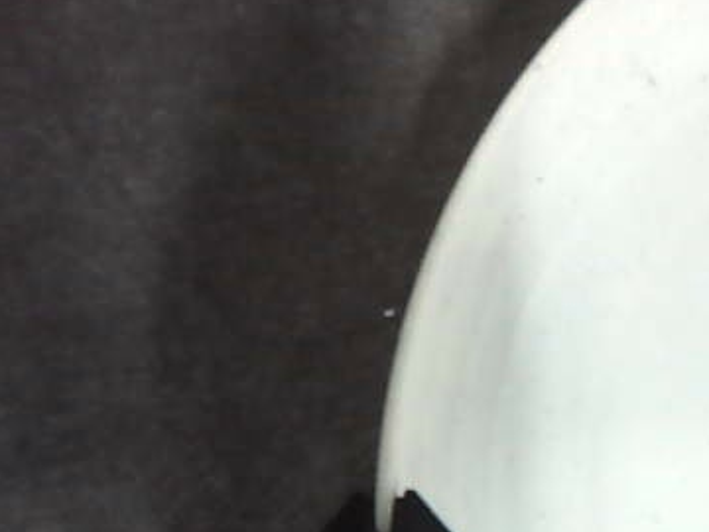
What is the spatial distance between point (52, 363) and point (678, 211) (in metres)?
0.11

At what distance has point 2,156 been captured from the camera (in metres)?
0.15

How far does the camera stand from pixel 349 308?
6.02 inches

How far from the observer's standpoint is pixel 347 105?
154mm

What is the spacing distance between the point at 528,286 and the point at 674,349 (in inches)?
1.16

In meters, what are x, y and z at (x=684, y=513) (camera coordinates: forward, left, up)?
(0.149, -0.056, -0.042)

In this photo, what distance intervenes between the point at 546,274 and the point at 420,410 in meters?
0.03

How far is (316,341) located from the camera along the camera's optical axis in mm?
152

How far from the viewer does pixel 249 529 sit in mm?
149

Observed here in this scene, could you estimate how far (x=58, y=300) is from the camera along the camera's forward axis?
14.7 cm

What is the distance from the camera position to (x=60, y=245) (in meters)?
0.15

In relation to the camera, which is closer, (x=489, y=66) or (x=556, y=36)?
(x=556, y=36)

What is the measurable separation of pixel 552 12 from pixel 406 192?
42 mm

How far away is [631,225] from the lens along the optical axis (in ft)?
0.48

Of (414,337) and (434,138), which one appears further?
(434,138)

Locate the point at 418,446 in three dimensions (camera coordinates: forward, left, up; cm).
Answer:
(13.3, -1.0, -2.7)

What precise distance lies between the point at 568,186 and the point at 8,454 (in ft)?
0.33

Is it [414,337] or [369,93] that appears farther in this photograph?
[369,93]

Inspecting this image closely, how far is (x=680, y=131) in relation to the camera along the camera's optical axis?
5.78 inches

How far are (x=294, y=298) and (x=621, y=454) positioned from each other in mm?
61

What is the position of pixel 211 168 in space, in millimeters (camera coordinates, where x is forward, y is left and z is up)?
(151, 24, 16)
